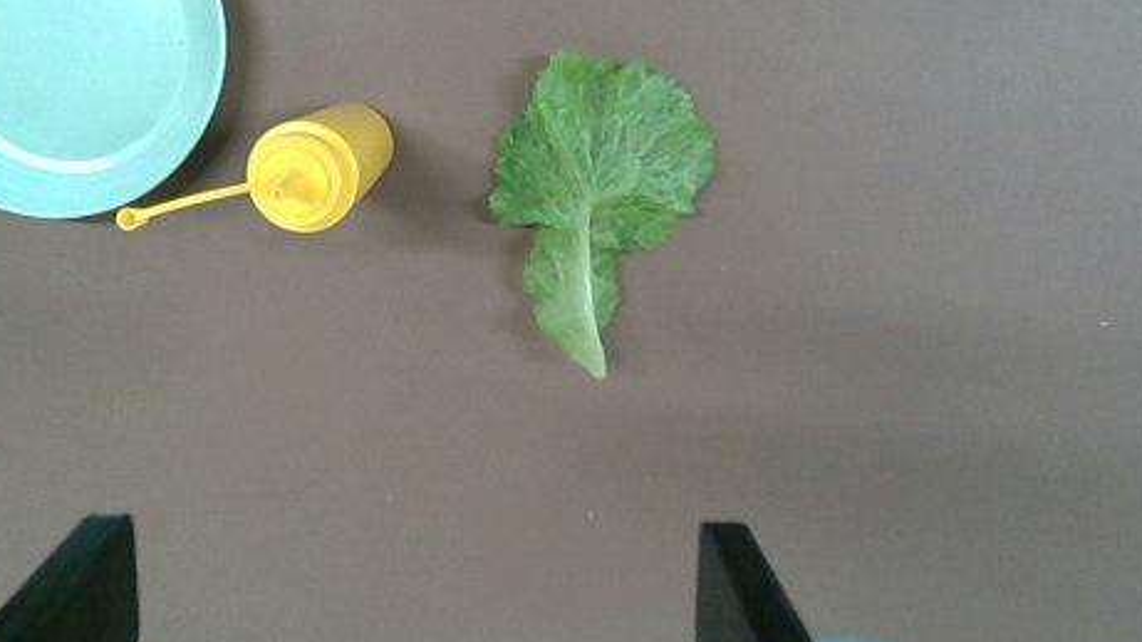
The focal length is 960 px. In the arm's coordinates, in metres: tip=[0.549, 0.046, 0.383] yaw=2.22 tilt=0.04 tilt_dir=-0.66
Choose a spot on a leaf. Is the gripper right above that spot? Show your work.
Leaf: at (608, 159)
Going straight down, the gripper lands at: (491, 214)
Gap right in the image ≈ 0.063 m
Gap up in the image ≈ 0.032 m
Image right, in the arm's axes = (cos(yaw), sin(yaw)) = (cos(2.22), sin(2.22)) = (-0.605, 0.797)
Image up, in the arm's axes = (-sin(yaw), cos(yaw)) = (-0.797, -0.605)
Move = gap right × image right + gap up × image up = 0.063 × (-0.605, 0.797) + 0.032 × (-0.797, -0.605) = (-0.064, 0.031) m
Goal = tip + move = (0.549, 0.046) + (-0.064, 0.031) = (0.485, 0.077) m
Length of the move = √((-0.064)² + 0.031²) = 0.071 m
Lined up (within 0.02 m)? 0.071 ≥ 0.02, so no
